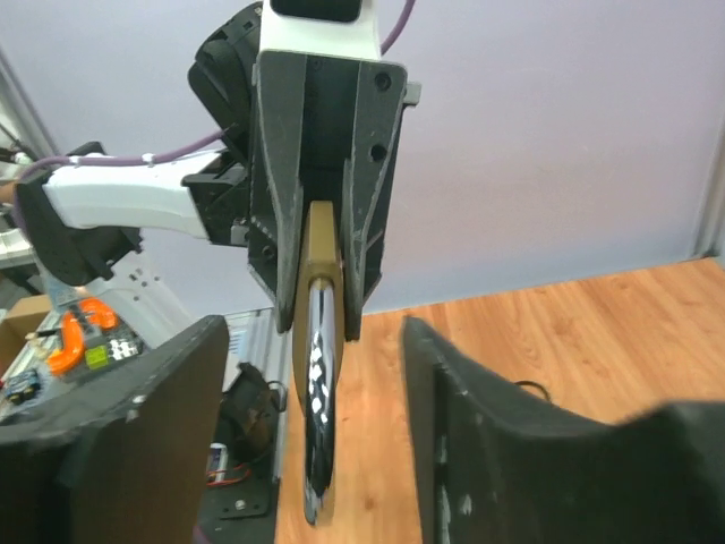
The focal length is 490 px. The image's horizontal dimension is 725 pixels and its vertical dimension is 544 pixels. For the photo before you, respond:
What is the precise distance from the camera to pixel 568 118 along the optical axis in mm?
742

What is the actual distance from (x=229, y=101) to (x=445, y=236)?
1.957ft

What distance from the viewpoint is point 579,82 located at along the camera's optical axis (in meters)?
0.712

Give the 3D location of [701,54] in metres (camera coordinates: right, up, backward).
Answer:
(0.468, 0.300, -0.700)

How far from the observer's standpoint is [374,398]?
2.363ft

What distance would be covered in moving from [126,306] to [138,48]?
37.5 cm

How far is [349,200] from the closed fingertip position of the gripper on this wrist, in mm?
67

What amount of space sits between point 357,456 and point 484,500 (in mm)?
620

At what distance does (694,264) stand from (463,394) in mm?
911

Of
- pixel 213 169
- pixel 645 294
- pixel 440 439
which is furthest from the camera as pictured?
pixel 645 294

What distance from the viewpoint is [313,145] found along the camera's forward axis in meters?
0.227

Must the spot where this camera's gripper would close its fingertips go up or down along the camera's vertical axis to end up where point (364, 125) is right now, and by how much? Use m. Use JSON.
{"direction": "up", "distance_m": 0.080}

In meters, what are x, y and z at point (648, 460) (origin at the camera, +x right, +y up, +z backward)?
(0.021, -0.014, -0.037)

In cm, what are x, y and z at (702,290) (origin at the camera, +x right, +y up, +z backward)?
(52.2, -2.9, -78.0)

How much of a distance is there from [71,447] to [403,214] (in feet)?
2.545

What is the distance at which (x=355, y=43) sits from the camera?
22.6cm

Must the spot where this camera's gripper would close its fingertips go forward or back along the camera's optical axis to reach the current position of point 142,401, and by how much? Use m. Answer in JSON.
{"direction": "back", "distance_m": 0.067}

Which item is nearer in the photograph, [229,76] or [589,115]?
[229,76]

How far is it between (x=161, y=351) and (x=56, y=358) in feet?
2.989

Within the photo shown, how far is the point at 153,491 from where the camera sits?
3.42 inches

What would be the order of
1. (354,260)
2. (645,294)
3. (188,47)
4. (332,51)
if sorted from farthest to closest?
(645,294) > (188,47) > (332,51) > (354,260)

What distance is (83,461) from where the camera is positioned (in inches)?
2.46

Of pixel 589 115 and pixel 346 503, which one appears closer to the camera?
pixel 346 503

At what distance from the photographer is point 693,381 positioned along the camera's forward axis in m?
0.656

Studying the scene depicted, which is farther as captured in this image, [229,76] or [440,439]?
[229,76]

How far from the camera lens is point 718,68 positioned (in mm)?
712

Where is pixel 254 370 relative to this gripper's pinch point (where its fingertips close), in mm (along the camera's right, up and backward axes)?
(-123, -108, -468)
